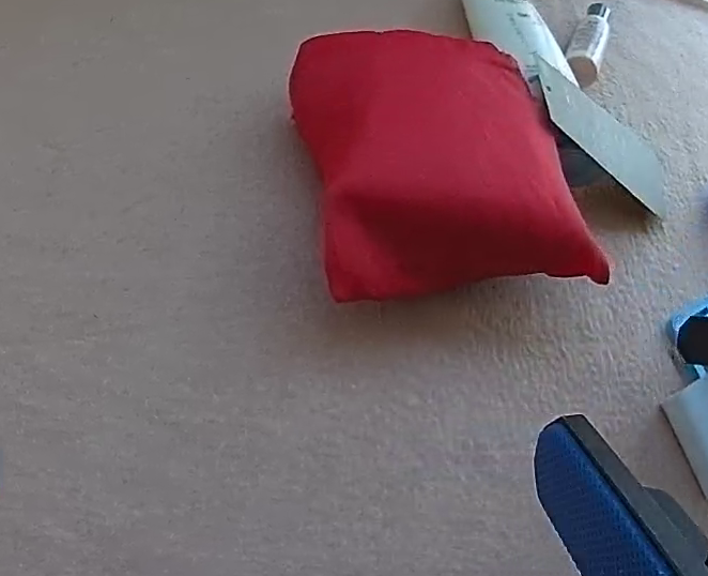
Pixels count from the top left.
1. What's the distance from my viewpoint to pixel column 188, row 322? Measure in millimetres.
226 mm
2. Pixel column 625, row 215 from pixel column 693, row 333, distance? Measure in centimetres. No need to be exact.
8 cm
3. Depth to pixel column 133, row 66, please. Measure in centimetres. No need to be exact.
28 cm
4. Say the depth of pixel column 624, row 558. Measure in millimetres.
83 mm
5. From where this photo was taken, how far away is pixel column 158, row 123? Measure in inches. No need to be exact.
10 in
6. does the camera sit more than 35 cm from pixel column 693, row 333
No
